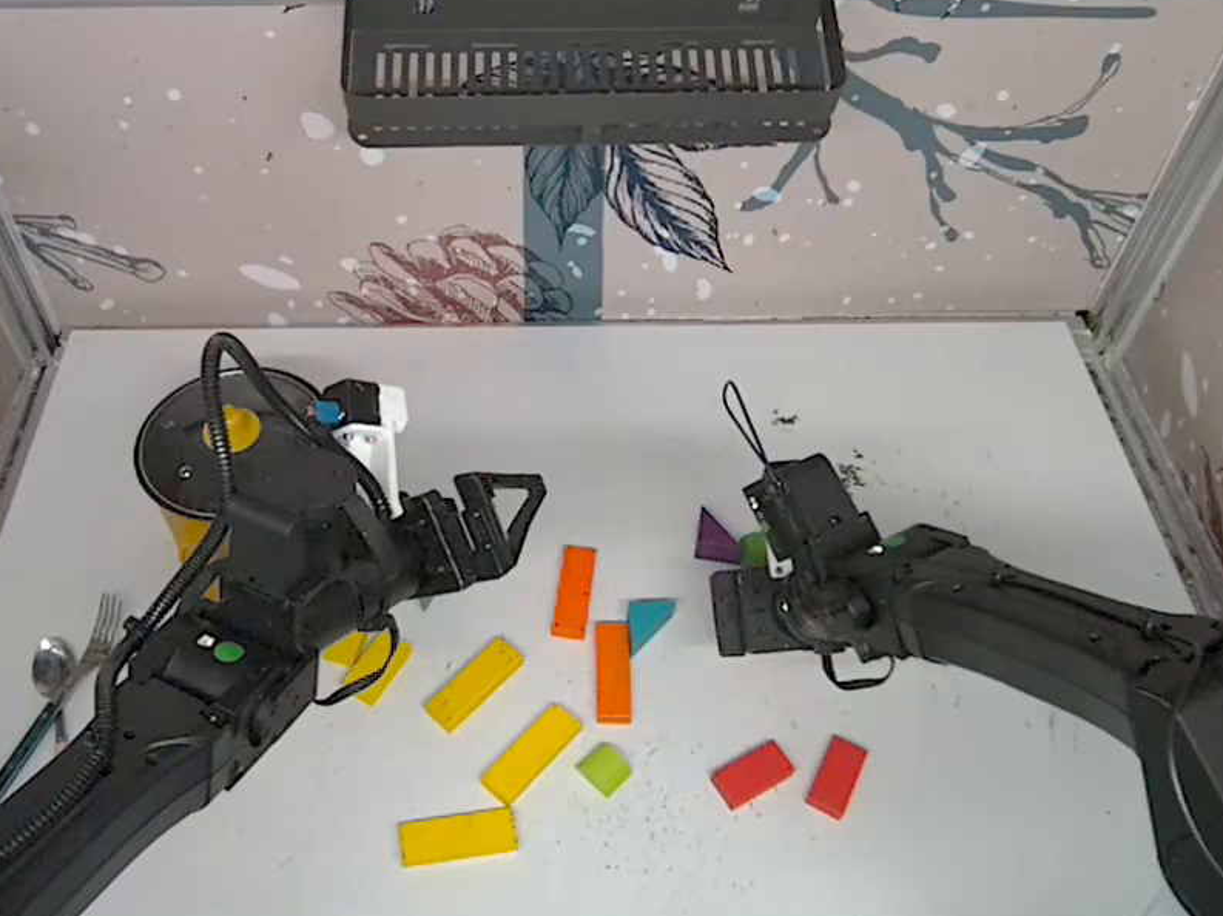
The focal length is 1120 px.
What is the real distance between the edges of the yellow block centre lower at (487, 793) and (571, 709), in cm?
9.6
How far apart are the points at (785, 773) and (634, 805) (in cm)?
12.4
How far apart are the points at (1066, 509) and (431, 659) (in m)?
0.63
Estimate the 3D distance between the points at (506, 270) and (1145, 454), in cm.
69.7
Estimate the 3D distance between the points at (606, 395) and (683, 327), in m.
0.12
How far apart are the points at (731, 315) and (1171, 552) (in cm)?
49.2
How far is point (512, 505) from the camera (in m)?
0.74
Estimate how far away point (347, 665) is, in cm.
96.7
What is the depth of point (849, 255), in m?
1.21
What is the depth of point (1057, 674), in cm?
56.7
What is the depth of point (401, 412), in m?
0.73
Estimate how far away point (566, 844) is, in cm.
87.8
